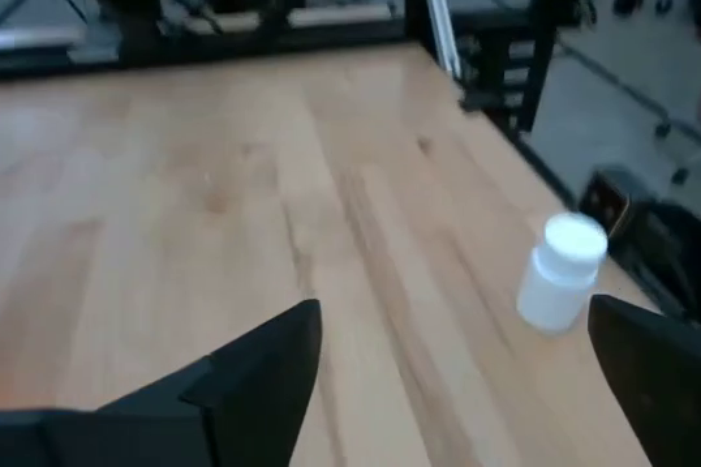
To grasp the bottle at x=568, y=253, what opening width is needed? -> 4.0 centimeters
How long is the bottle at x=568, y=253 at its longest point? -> 7.8 centimeters
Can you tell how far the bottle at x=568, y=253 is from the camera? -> 23.3 centimeters
